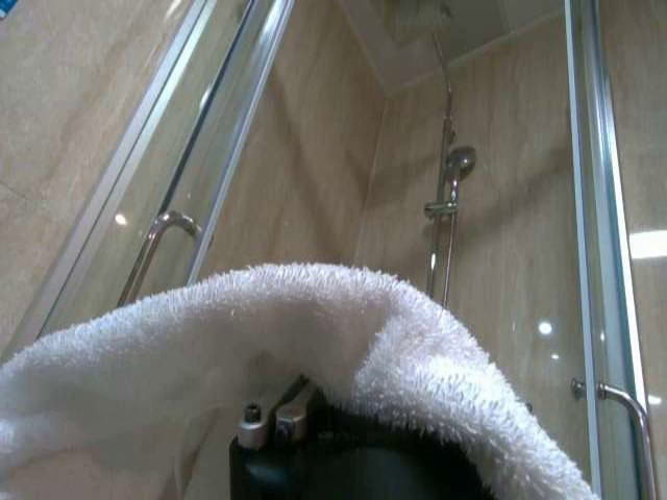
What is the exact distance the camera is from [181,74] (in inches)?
33.71

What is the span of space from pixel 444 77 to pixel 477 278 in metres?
0.75

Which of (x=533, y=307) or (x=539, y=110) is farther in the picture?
(x=539, y=110)

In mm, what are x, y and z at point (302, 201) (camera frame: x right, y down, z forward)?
(-129, -135, 1221)

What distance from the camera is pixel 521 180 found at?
3.592 feet

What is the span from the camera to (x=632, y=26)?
1.09 meters

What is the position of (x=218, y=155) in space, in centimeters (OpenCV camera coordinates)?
(-16.5, -9.9, 46.5)

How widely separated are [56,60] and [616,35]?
5.106 feet

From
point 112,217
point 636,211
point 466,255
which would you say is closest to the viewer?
point 112,217

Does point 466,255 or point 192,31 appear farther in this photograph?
point 466,255

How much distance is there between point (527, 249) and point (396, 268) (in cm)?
44.0

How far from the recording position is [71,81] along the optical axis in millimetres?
705

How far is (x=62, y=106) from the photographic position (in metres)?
0.69

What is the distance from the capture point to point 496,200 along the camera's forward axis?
1124 millimetres

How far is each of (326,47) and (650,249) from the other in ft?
3.83

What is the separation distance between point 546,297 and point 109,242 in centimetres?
105.9

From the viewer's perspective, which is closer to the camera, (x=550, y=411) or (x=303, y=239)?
(x=550, y=411)

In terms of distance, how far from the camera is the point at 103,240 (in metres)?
0.69

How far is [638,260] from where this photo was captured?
82.2 cm

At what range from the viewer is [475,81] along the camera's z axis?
1406 millimetres

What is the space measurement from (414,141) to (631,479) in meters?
1.24

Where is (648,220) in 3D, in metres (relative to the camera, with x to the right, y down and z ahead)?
(0.770, -0.057, 0.845)

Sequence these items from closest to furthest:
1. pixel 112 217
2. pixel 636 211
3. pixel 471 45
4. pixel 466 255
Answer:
pixel 112 217 → pixel 636 211 → pixel 466 255 → pixel 471 45
